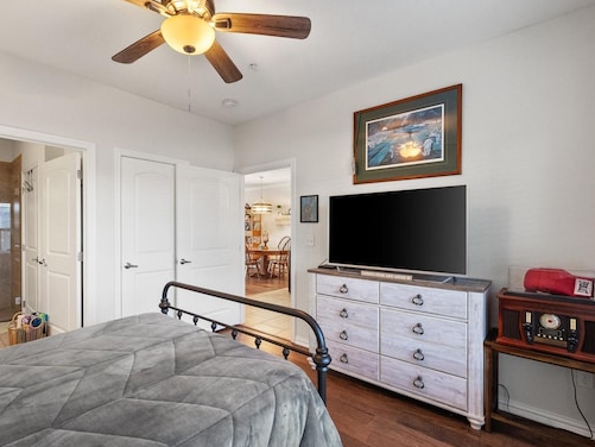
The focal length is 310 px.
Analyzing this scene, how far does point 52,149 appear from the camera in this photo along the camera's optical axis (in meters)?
3.27

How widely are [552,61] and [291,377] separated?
8.36 feet

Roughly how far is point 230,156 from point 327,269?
2.19m

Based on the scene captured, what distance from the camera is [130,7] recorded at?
6.22ft

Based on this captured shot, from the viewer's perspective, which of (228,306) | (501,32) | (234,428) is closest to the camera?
(234,428)

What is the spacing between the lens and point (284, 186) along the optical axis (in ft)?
29.1

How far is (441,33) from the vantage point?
2306mm

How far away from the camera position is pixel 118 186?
2.96 metres

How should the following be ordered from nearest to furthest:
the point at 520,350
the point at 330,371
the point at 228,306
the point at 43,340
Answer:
the point at 43,340 < the point at 520,350 < the point at 330,371 < the point at 228,306

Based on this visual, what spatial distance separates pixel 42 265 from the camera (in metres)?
3.25

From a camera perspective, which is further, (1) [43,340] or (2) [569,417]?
(2) [569,417]

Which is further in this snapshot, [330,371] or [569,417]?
[330,371]

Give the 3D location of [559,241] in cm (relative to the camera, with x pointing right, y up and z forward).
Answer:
(166, -12, 214)

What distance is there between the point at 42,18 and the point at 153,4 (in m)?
1.08

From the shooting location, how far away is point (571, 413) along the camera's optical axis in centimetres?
207

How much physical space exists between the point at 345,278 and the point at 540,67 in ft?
6.41

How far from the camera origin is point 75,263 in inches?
109

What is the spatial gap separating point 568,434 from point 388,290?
1.32 metres

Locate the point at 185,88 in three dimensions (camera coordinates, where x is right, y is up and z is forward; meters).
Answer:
(-1.10, 1.32, 3.02)

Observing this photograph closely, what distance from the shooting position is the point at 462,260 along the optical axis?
7.33ft

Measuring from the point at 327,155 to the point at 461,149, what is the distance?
1206 mm

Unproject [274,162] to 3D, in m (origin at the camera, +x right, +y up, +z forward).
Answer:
(-0.28, 0.71, 3.68)

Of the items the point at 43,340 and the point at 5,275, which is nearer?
the point at 43,340
